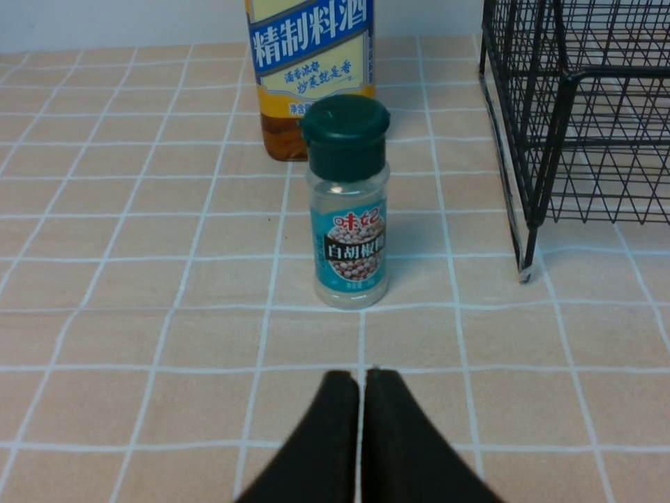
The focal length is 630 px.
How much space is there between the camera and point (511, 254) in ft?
1.136

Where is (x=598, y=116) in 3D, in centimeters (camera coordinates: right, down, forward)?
(18.8, -9.6, 44.9)

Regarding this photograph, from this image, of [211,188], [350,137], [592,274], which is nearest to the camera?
[350,137]

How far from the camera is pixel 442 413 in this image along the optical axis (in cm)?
27.2

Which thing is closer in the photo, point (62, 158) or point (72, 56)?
point (62, 158)

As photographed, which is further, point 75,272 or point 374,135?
point 75,272

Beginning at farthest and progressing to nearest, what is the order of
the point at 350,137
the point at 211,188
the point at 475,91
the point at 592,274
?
the point at 475,91, the point at 211,188, the point at 592,274, the point at 350,137

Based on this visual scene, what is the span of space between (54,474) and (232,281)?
4.91 inches

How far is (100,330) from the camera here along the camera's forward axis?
0.317 metres

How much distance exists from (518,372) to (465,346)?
0.027 meters

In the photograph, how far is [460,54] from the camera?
53.6cm

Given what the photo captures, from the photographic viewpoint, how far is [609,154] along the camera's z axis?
1.351 feet

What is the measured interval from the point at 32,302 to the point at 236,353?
11.8 centimetres

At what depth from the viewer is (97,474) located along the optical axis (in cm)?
25.8

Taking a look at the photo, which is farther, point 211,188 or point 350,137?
point 211,188

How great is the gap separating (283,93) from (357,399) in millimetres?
326

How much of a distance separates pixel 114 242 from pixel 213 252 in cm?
6.0

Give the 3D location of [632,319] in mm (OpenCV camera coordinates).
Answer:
(146, 34, 308)

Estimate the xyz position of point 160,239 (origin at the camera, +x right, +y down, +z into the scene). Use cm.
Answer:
(-10.1, -0.7, 36.9)

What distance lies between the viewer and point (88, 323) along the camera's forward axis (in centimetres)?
32.0

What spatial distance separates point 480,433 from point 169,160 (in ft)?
0.912

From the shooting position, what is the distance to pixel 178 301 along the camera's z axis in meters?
0.330

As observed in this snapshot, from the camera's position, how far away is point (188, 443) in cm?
26.7
